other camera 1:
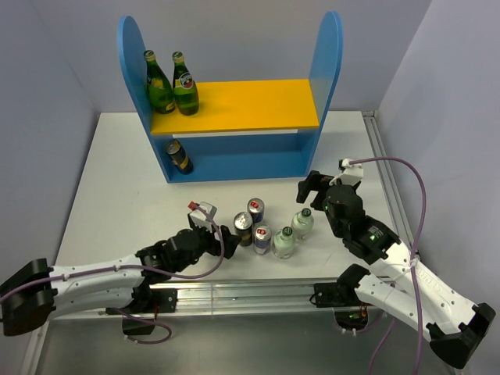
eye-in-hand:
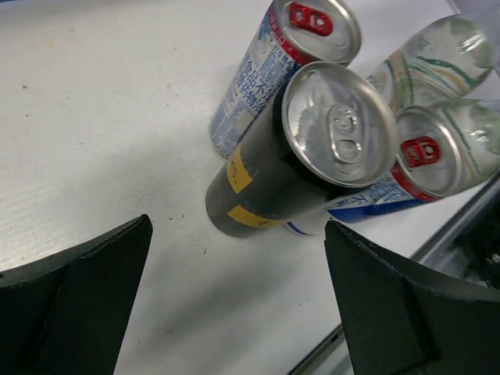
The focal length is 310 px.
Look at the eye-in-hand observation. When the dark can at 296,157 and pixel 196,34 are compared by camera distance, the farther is pixel 196,34.
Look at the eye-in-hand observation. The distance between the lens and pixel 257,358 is 22.4cm.
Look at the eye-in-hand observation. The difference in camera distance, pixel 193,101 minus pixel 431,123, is 10.4cm.
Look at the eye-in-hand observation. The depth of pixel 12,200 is 19.8cm.
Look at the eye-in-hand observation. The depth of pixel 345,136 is 12.0cm.
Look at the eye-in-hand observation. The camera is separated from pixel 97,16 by 25.7cm.
